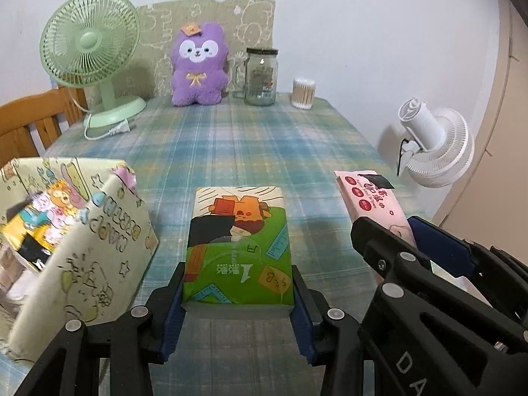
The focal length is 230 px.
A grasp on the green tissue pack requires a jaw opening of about 4.9 cm.
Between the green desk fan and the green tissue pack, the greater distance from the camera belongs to the green desk fan.
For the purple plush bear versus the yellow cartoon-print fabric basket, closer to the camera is the yellow cartoon-print fabric basket.
